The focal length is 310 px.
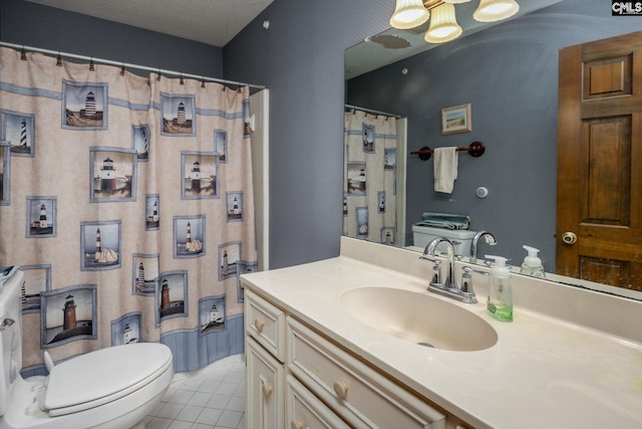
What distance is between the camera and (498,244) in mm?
1001

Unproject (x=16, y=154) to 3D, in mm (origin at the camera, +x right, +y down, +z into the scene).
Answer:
(-1472, -291, 1519)

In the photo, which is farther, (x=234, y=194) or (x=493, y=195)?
(x=234, y=194)

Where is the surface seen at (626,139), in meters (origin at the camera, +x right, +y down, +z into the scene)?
(0.73, -0.18, 0.75)

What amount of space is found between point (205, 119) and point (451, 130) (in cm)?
150

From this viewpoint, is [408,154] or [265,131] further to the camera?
[265,131]

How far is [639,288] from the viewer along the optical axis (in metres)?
0.75

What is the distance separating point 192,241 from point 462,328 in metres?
1.62

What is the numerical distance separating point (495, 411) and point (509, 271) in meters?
0.45

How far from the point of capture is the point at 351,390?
738 mm

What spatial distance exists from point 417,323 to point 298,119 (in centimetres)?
126

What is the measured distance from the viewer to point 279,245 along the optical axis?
79.9 inches

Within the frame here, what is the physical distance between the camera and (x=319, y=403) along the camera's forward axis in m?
0.84

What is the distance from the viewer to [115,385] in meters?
1.22

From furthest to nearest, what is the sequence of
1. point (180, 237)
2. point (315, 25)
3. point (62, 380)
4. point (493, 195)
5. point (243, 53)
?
point (243, 53) > point (180, 237) > point (315, 25) > point (62, 380) > point (493, 195)

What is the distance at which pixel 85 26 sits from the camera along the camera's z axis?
2158mm

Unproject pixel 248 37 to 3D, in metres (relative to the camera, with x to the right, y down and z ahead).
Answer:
(-0.52, -1.27, 2.26)

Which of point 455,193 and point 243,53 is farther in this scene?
point 243,53

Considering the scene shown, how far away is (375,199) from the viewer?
4.68 feet

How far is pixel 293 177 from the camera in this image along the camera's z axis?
1.87 meters

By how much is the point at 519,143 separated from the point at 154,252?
6.07 feet

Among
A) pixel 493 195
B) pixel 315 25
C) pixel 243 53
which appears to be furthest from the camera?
pixel 243 53

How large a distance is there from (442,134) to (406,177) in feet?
0.73
